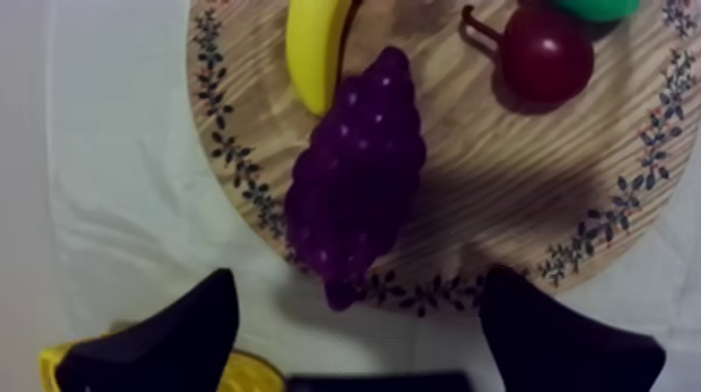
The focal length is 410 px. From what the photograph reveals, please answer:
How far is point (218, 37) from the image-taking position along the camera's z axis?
0.244 meters

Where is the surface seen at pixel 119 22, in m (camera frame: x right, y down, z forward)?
(-0.197, -0.151, 0.280)

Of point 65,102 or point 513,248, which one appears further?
point 65,102

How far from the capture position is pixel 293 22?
0.643 feet

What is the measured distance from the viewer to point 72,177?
0.338 m

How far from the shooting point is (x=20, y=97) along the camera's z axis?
0.307 metres

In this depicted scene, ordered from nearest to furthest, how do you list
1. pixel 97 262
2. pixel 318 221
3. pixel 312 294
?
pixel 318 221 < pixel 312 294 < pixel 97 262

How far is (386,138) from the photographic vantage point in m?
0.188

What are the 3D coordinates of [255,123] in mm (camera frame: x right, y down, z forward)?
(-61, -49, 252)

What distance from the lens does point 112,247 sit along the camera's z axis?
0.338 metres

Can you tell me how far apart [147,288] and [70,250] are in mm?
131

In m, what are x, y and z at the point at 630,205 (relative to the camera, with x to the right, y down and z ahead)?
(0.158, 0.004, 0.187)

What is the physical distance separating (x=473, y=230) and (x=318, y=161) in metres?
0.101

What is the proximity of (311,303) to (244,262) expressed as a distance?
0.058 metres

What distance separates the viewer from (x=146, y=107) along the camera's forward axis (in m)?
0.287

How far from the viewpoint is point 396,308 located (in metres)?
0.245

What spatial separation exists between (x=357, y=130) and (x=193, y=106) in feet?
0.456

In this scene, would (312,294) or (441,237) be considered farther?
(312,294)

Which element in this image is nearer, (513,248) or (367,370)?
(513,248)

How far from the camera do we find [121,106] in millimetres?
296

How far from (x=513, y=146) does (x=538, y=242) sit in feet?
0.185

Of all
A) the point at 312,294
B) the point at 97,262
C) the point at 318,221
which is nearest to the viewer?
the point at 318,221

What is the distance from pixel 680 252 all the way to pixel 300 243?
0.232 meters
